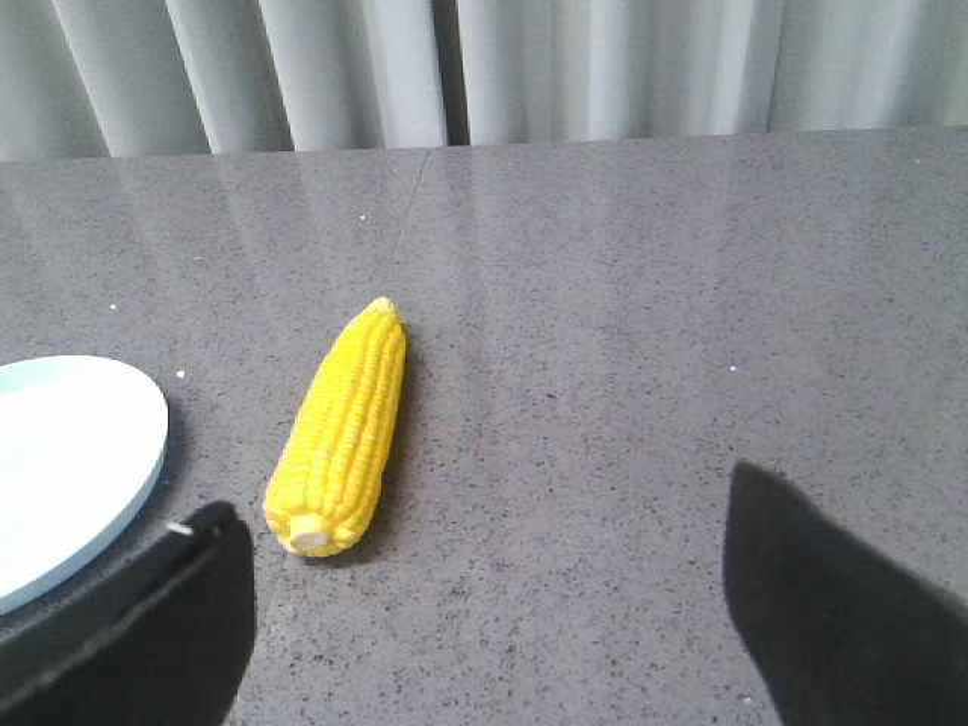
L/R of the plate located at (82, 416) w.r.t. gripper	left
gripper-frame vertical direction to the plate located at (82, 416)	down
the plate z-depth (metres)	0.435
